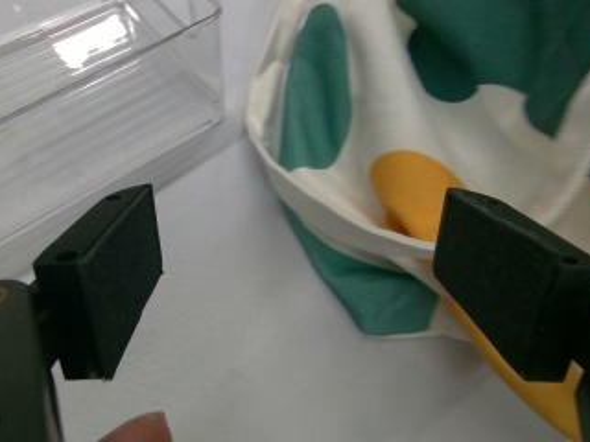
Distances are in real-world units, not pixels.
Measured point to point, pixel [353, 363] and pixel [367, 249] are 6.2 cm apart.
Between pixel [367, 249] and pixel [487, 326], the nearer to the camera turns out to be pixel [487, 326].
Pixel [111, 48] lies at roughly 28.1 cm from the camera.
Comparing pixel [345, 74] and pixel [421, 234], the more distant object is pixel [345, 74].
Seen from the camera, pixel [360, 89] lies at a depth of 21.0 cm.
